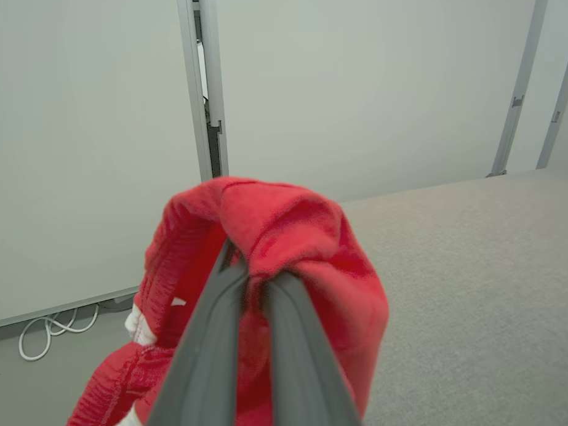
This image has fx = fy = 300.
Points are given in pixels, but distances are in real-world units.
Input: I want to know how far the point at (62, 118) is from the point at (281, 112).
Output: Approximately 49 centimeters
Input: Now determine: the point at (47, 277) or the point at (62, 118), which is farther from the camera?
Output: The point at (47, 277)
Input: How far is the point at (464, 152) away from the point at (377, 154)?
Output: Approximately 38 centimeters
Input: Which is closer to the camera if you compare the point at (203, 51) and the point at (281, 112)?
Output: The point at (203, 51)
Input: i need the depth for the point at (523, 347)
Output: Approximately 30 centimeters
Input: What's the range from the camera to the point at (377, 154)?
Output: Approximately 94 centimeters
